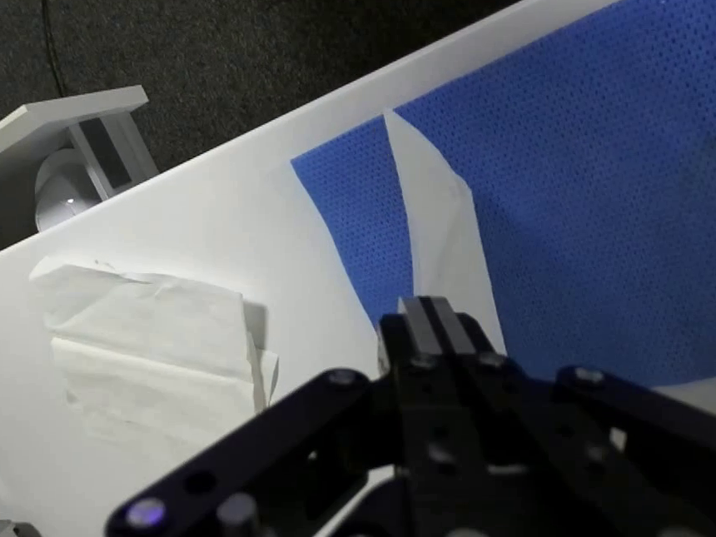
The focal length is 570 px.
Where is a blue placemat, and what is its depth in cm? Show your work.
Position in the image: (645, 141)
Endpoints: (617, 3), (659, 383)
Size in pixels = √((659 - 617)² + (383 - 3)²) = 382 px
Real size ≈ 19.0 cm
Depth = focal length · real size / size in pixels = 570 · 19.0 / 382 = 28.4 cm
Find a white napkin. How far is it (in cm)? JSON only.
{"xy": [168, 374], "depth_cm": 46.2}
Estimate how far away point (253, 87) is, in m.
1.322
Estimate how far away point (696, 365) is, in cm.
29.1
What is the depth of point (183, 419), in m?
0.476
